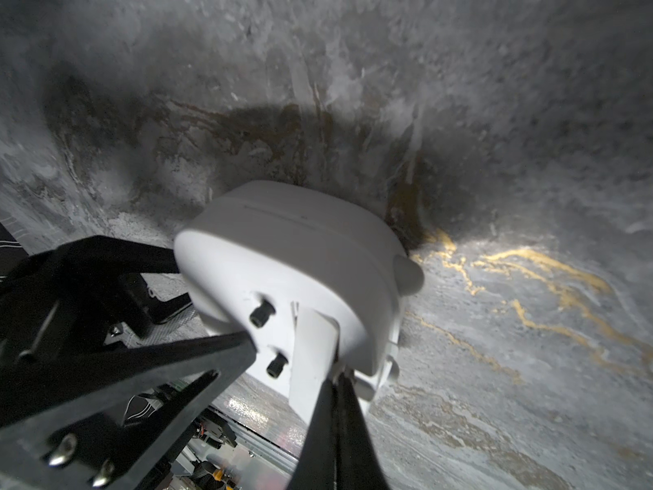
Please report the distance between the lens and the spot at (15, 380). Answer in mm. 90 mm
What's the depth of the spot at (157, 327) in this frame, in mm? 159 mm
For the spot at (258, 117) and the spot at (332, 293), which is farther from the camera? the spot at (258, 117)
Let me know whether the spot at (306, 306) is farther from the camera than 100 mm. no
I need to know which of the spot at (505, 70) and the spot at (447, 433) is farther from the camera. the spot at (447, 433)
How far is the spot at (306, 306) located from the spot at (332, 293), in mm? 12 mm
How far off is the spot at (505, 70) from the spot at (447, 433), in mm? 172 mm
